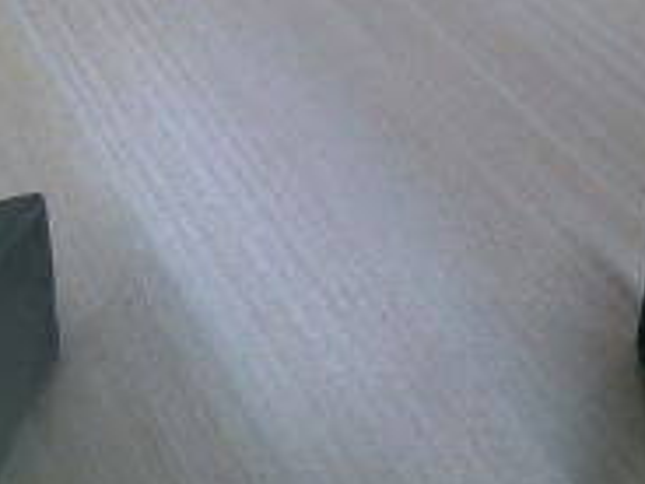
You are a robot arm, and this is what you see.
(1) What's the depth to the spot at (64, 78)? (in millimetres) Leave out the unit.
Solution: 122
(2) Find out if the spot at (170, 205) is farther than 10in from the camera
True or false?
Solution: False
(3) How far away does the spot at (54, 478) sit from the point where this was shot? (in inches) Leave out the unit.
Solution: 3.8
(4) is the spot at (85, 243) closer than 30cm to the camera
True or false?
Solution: True
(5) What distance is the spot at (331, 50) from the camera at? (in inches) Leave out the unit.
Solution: 5.0
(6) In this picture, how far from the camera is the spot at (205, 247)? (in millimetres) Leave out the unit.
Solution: 111
